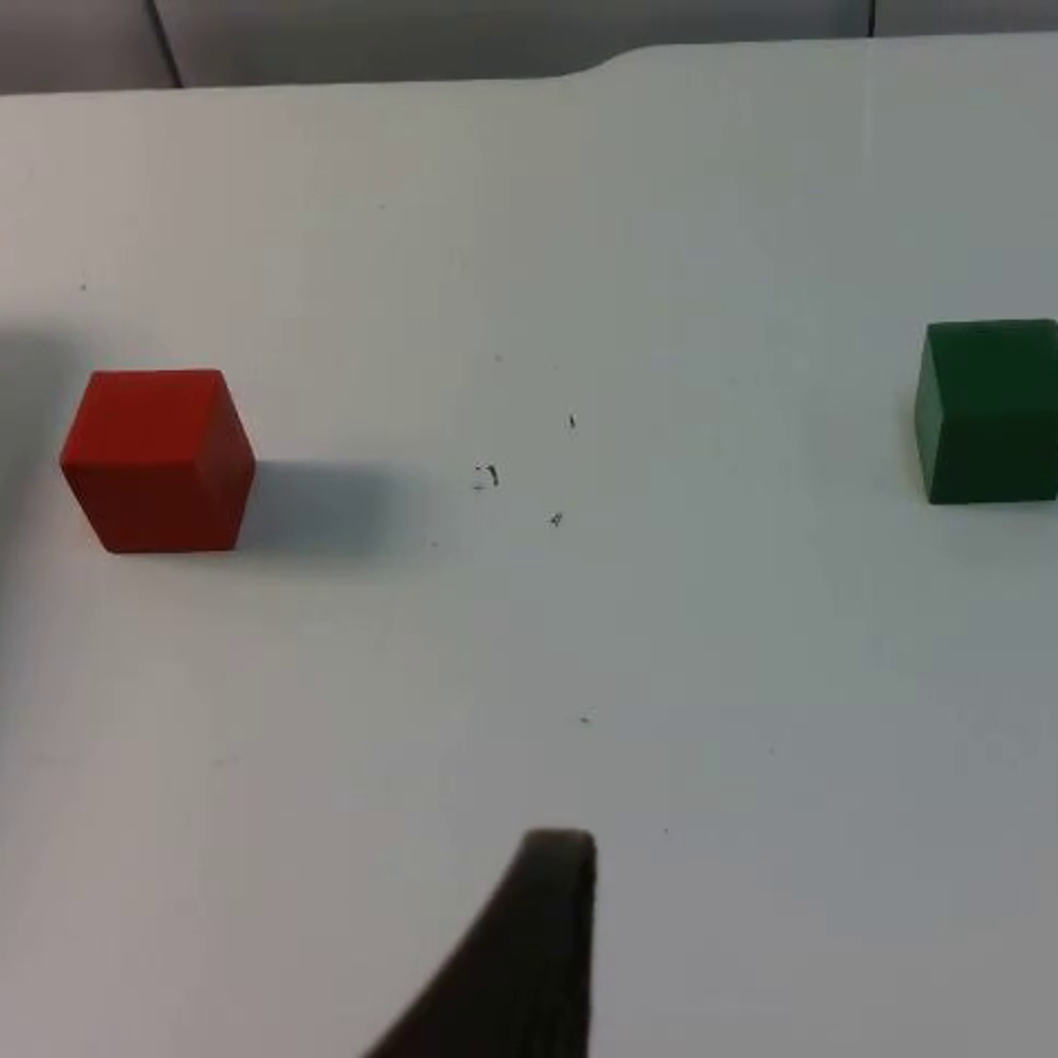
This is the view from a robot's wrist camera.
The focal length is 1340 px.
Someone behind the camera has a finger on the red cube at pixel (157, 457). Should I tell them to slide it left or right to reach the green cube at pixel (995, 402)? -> right
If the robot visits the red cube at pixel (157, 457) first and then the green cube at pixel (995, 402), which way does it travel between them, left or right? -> right
